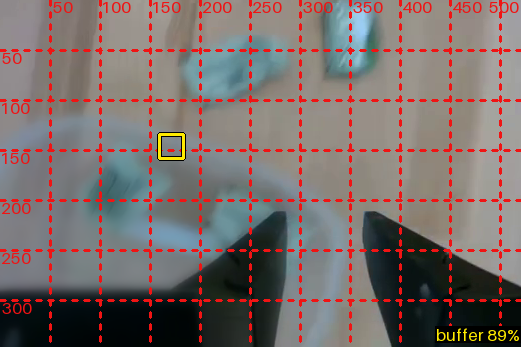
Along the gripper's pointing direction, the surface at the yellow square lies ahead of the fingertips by 8 cm.
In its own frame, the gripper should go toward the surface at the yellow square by 8 cm to the left and 0 cm up.
